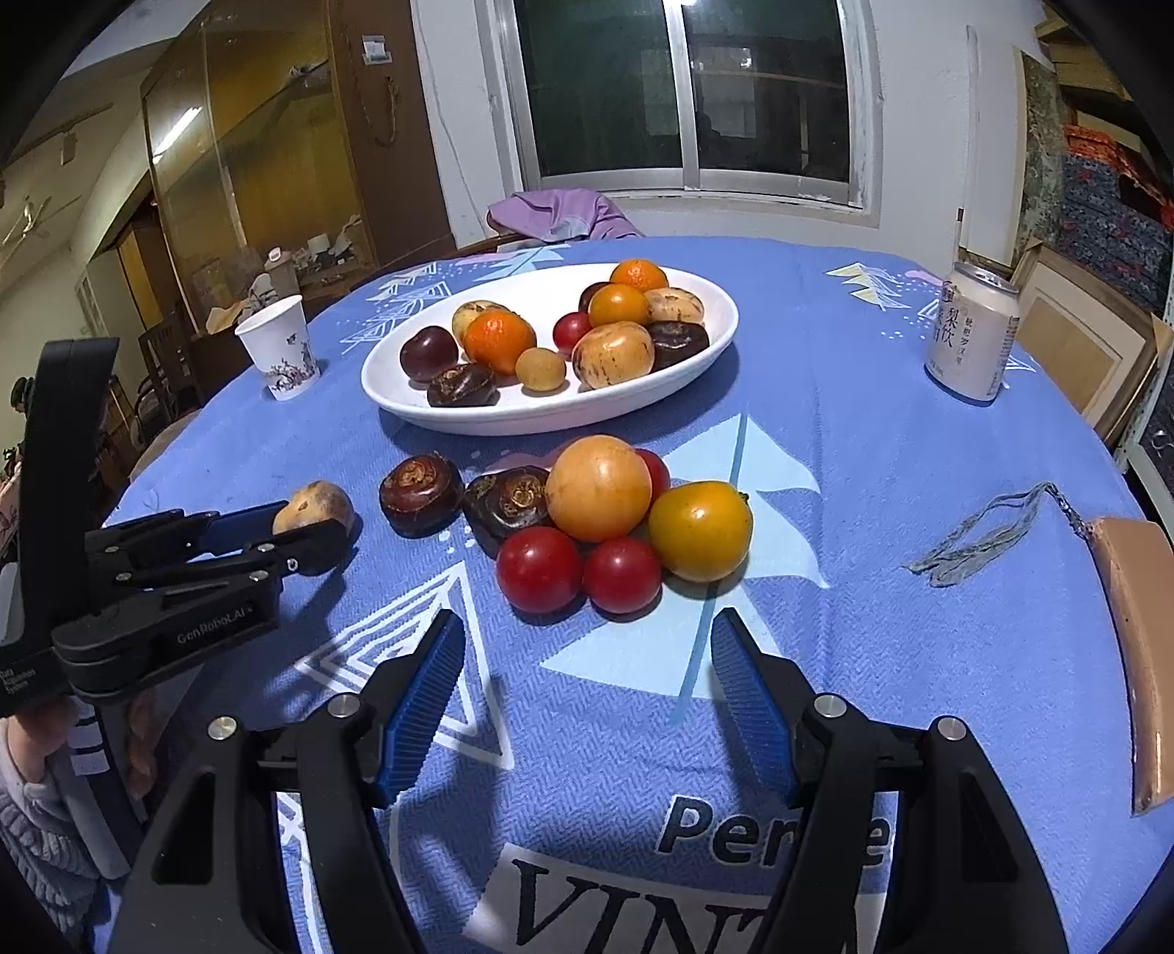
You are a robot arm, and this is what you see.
If the photo is rotated 90 degrees clockwise, which ends up farther right: the smooth yellow-orange round fruit at (596, 485) or the smooth orange fruit at (495, 339)?
the smooth orange fruit

If the smooth orange fruit at (495, 339) is ranked as more distant from the camera than the smooth yellow-orange round fruit at (596, 485), is that ranking correct or wrong?
correct

